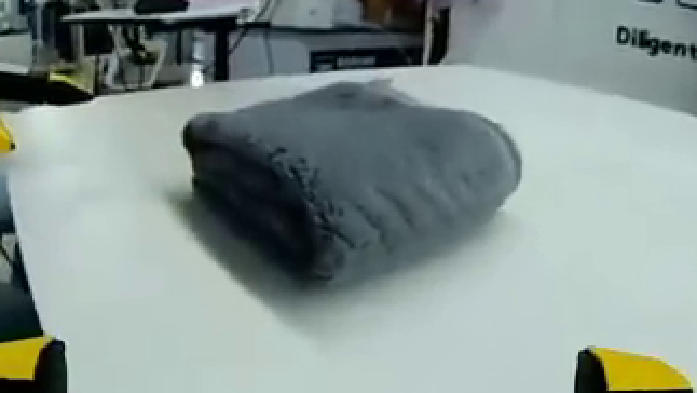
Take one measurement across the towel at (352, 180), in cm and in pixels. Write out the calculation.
True size ≈ 21.1 cm
Endpoints: (214, 213), (515, 143)
Size in the image = √((515 - 214)² + (213 - 143)²) = 309 px
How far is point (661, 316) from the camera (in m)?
0.19
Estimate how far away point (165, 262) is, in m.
0.24
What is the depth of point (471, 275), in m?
0.24
